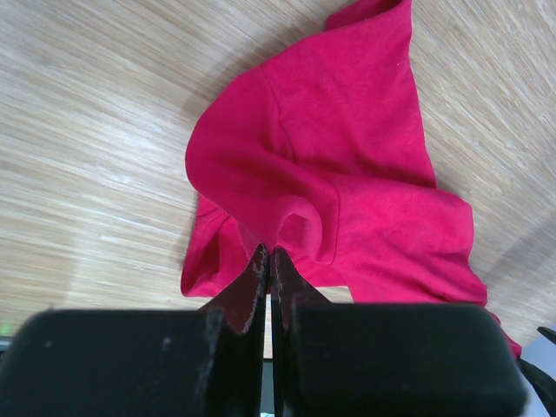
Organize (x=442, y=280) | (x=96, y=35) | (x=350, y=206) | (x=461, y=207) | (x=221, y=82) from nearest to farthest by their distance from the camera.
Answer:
(x=96, y=35) → (x=221, y=82) → (x=350, y=206) → (x=461, y=207) → (x=442, y=280)

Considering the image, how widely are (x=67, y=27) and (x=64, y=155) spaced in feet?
0.236

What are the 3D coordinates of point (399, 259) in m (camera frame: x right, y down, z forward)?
(0.116, 0.047, 0.328)

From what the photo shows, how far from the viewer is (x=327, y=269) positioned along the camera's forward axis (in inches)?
13.00

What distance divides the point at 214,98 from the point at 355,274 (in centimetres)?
20.8

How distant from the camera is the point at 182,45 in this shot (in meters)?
0.191

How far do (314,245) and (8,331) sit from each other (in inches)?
9.95

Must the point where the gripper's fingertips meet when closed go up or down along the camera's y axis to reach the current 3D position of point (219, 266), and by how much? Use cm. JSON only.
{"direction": "down", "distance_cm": 2.7}

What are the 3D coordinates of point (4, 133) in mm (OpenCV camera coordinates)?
(-153, -43, 188)

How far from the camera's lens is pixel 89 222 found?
0.235 meters

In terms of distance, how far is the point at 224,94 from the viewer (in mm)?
209

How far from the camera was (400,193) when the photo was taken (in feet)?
0.943

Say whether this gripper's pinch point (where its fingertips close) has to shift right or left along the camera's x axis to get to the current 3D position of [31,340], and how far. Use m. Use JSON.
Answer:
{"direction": "left", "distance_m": 0.020}

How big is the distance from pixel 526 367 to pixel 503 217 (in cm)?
18.2

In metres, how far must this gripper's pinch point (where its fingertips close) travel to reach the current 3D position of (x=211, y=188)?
0.082

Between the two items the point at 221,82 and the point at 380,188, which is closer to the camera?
the point at 221,82

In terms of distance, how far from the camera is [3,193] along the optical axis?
0.206 metres

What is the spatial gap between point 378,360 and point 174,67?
20.3cm

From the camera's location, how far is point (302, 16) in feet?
0.663

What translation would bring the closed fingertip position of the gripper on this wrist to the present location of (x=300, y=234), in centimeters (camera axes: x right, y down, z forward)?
(2.0, 0.1, 12.1)

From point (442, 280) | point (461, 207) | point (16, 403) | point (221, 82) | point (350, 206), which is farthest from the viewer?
point (442, 280)

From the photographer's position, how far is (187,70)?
0.654 ft

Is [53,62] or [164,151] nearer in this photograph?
[53,62]

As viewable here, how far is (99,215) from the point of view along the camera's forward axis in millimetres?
234

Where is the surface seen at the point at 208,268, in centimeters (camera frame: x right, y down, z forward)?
(-5.7, 4.7, 27.9)

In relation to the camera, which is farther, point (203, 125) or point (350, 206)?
point (350, 206)

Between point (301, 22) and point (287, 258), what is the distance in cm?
15.1
